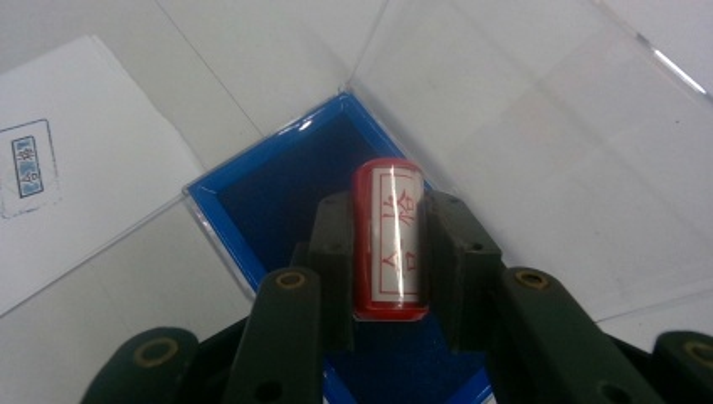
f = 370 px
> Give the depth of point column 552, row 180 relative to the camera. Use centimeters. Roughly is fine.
18 centimeters
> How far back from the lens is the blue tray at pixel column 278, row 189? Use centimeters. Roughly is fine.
15 centimeters
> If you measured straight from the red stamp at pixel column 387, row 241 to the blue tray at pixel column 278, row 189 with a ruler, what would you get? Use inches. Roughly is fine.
3 inches
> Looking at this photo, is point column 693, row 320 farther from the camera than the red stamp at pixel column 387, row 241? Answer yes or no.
yes
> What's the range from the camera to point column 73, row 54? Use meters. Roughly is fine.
0.18 meters
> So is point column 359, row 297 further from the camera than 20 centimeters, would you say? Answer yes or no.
no
